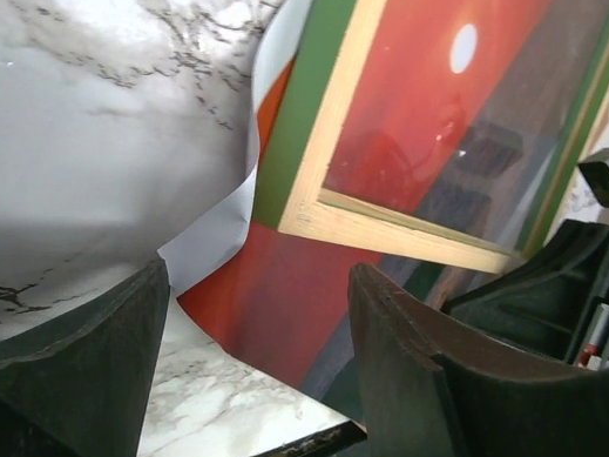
The depth of pixel (306, 170) is 168mm.
Pixel (542, 72) has a depth from the camera of 336mm.
Measured in 3D, the distance from pixel (264, 14) to pixel (306, 170) is 58mm.
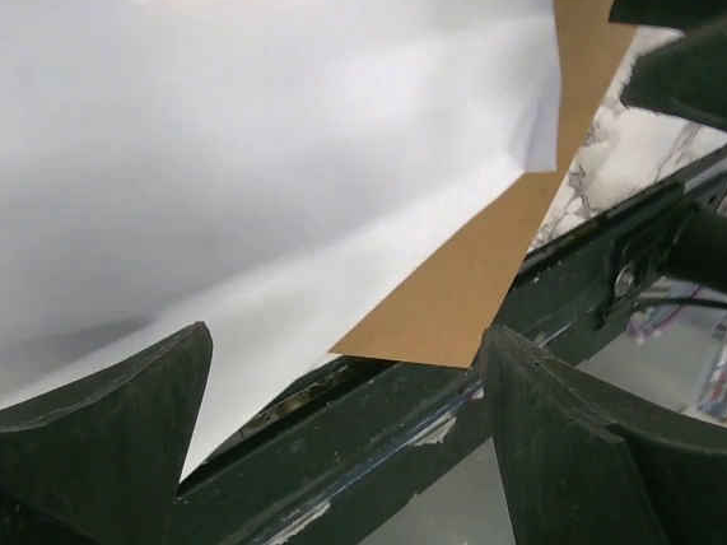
The depth of pixel (61, 182) is 132mm.
Pixel (667, 290) has a depth from the camera of 473mm.
Measured in 3D, the distance from pixel (61, 182) to pixel (667, 290) is 507mm.
